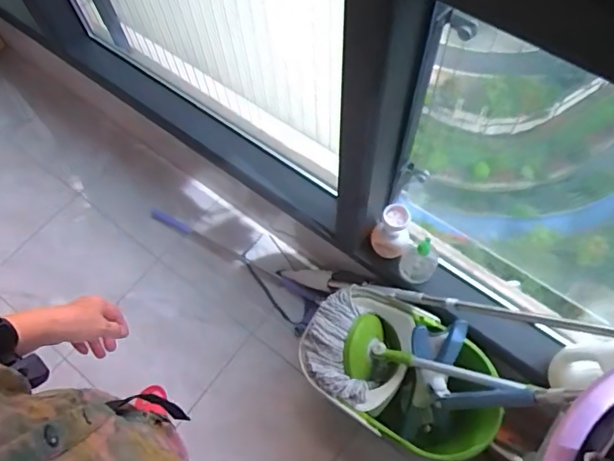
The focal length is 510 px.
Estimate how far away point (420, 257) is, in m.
1.169
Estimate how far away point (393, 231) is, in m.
1.171
